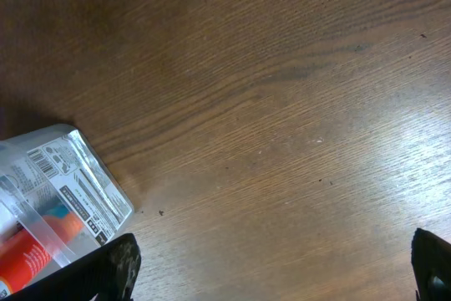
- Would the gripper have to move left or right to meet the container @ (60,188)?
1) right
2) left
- 2) left
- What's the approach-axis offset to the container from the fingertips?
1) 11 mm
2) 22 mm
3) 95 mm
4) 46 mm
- 3) 95 mm
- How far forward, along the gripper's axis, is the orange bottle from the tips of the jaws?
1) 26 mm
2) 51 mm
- 2) 51 mm
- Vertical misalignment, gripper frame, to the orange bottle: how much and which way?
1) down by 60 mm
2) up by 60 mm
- 1) down by 60 mm
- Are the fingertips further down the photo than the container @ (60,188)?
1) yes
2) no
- 1) yes
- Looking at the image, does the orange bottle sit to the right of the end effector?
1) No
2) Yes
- 1) No
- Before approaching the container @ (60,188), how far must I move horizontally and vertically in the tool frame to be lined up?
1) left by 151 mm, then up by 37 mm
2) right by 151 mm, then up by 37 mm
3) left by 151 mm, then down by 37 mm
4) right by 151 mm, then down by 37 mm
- 3) left by 151 mm, then down by 37 mm
